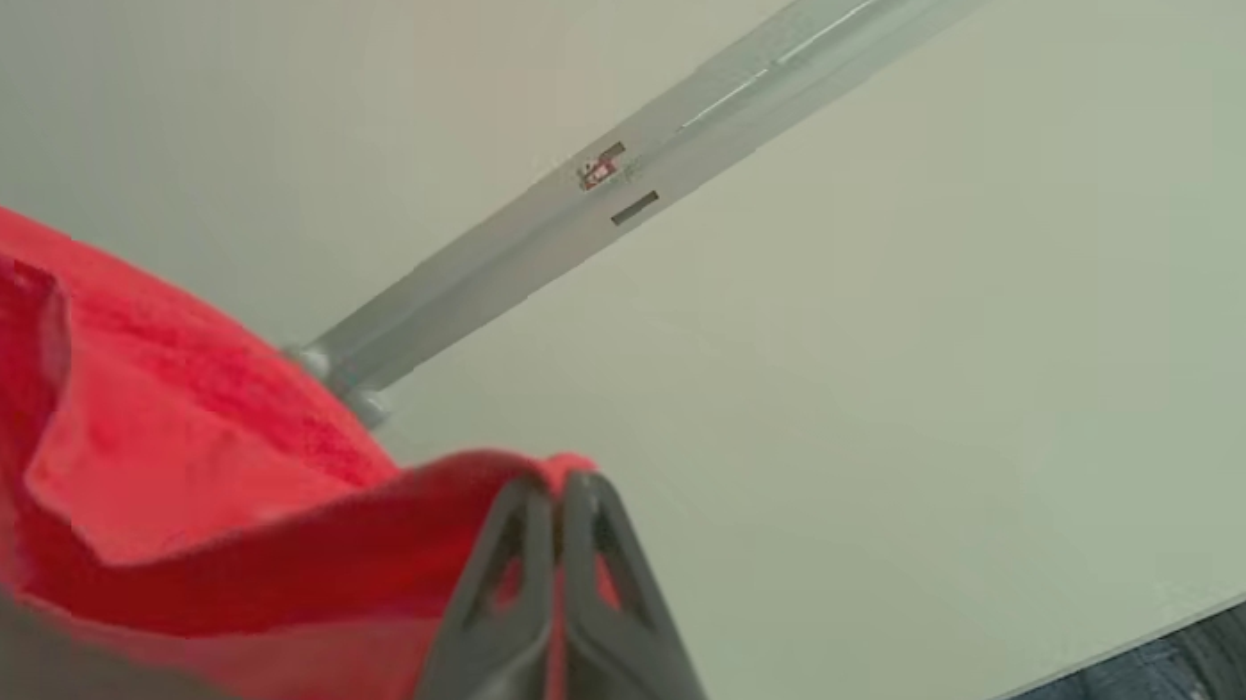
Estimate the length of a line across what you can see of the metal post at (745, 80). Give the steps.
Real size: about 6.5 cm
Opposite edges: (724, 50), (780, 131)
Apparent size = sqrt((780 - 724)^2 + (131 - 50)^2) = 98 px
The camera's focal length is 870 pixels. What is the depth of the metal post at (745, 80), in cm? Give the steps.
Distance from the camera = focal length * real size / apparent size = 870 * 6.5 / 98 = 57.7 cm
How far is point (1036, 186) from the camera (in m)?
0.646
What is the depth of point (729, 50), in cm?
53.6
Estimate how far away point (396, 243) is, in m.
0.592
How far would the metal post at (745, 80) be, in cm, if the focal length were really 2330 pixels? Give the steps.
Distance from the camera = focal length * real size / apparent size = 2330 * 6.5 / 98 = 154.5 cm
